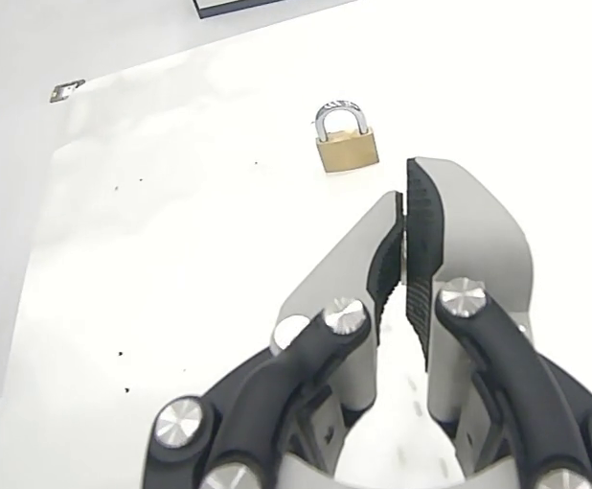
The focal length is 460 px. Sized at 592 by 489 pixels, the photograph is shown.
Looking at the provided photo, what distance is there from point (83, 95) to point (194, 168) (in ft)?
0.764

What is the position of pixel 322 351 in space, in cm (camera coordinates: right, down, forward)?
(0.5, 1.9, 8.3)

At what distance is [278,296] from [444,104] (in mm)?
213

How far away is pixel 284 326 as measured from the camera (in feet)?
0.296

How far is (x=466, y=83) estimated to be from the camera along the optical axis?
37.9cm

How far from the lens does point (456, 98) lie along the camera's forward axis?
1.214 feet

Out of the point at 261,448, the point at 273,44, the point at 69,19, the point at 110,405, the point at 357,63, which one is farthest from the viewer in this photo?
the point at 69,19

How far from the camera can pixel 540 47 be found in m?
0.382

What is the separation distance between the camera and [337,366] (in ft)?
0.269

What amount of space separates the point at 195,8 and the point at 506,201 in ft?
7.141

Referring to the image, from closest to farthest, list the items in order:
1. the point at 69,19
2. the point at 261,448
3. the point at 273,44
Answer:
the point at 261,448 < the point at 273,44 < the point at 69,19

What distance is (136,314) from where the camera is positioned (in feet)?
1.097

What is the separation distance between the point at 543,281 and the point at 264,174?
0.747 feet

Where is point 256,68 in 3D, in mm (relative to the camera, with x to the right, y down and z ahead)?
(-42, -187, 489)

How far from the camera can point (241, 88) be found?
1.542 feet

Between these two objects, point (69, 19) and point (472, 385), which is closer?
point (472, 385)

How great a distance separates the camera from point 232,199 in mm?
374

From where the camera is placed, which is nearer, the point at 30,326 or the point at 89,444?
the point at 89,444

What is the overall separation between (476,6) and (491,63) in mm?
116

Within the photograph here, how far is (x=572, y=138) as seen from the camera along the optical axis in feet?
1.008

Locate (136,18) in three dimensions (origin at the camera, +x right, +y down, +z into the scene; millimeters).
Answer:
(-793, -1118, 2316)

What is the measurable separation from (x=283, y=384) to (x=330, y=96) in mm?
381
